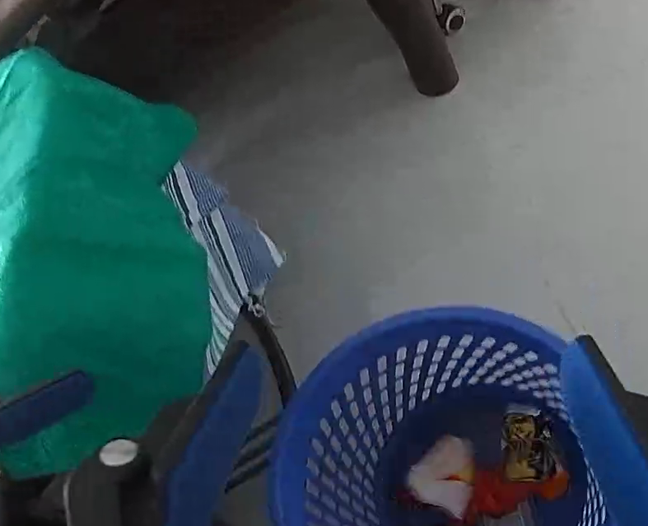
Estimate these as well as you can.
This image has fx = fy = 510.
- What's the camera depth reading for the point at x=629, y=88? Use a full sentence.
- The camera sees the point at x=629, y=88 at a depth of 62.5 cm.
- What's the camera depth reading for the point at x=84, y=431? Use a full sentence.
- The camera sees the point at x=84, y=431 at a depth of 23.6 cm.
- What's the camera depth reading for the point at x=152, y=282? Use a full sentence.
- The camera sees the point at x=152, y=282 at a depth of 27.1 cm.
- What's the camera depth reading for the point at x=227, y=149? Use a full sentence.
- The camera sees the point at x=227, y=149 at a depth of 90.9 cm.
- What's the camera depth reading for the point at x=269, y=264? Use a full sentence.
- The camera sees the point at x=269, y=264 at a depth of 66.7 cm.
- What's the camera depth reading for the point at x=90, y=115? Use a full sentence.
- The camera sees the point at x=90, y=115 at a depth of 34.9 cm.
